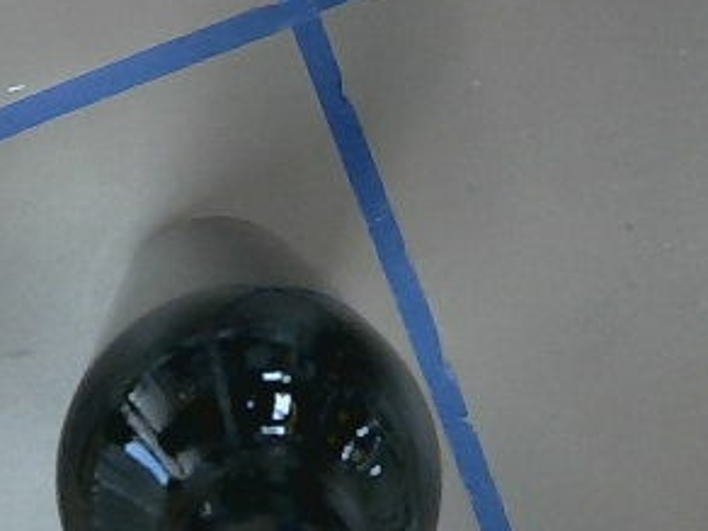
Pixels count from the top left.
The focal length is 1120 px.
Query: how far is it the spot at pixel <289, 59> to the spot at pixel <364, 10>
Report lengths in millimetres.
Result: About 29 mm, straight-line.
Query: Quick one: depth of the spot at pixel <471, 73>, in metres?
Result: Roughly 0.372 m.
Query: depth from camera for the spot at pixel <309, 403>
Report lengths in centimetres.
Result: About 19.9 cm from the camera.
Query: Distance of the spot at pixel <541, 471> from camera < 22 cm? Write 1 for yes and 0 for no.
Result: 0
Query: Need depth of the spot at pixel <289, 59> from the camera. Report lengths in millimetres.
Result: Roughly 363 mm.
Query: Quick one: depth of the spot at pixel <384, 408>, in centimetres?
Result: Roughly 21.1 cm from the viewpoint.
